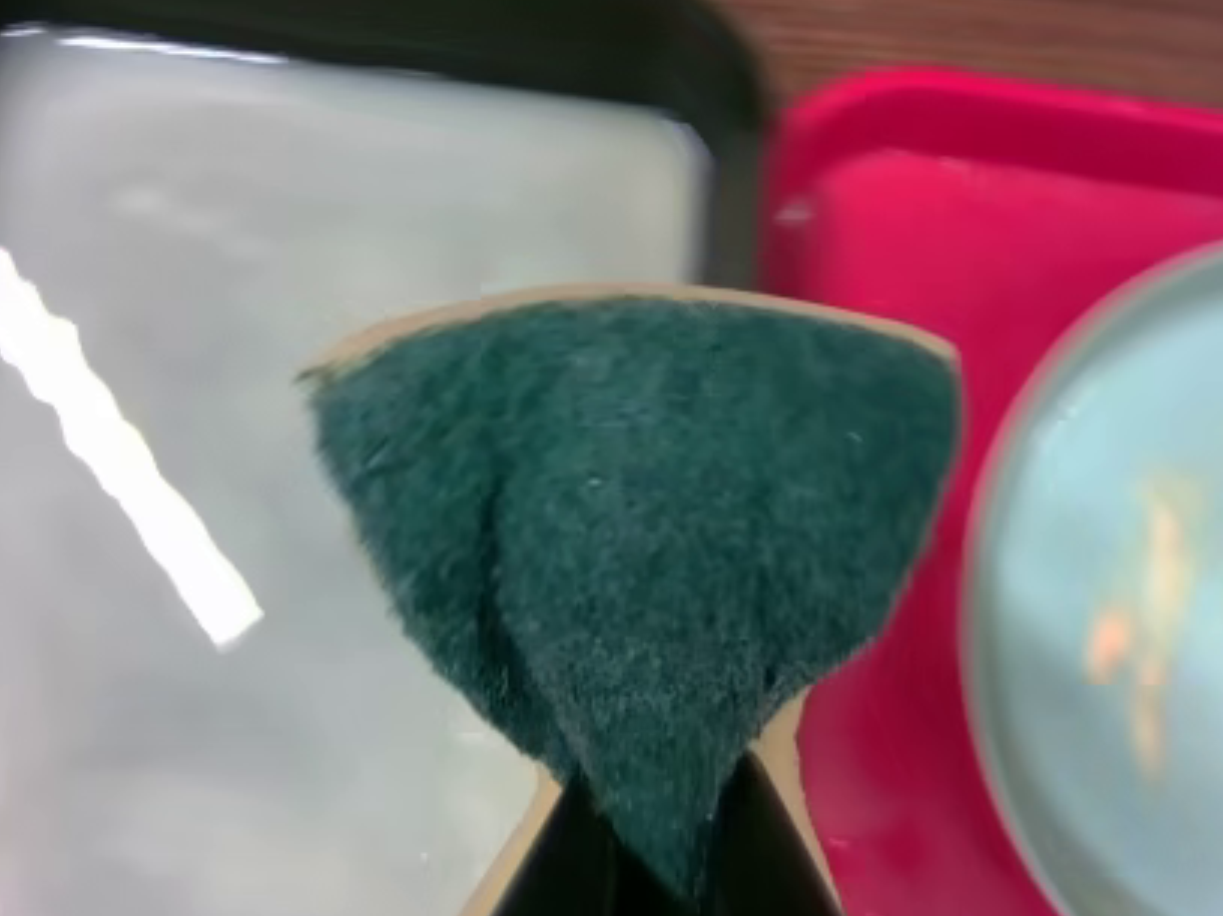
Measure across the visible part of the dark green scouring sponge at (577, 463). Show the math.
Real span ≈ 4.7 cm
Endpoints: (391, 338), (855, 651)
Span in pixels = √((855 − 391)² + (651 − 338)²) = 560 px
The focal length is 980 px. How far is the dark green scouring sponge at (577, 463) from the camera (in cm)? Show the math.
Distance = focal length × real span ÷ span in pixels = 980 × 4.7 ÷ 560 = 8.2 cm
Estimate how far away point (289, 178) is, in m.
0.22
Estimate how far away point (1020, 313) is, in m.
0.24
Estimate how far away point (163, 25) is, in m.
0.22
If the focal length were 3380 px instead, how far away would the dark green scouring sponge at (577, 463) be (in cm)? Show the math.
Distance = focal length × real span ÷ span in pixels = 3380 × 4.7 ÷ 560 = 28.4 cm
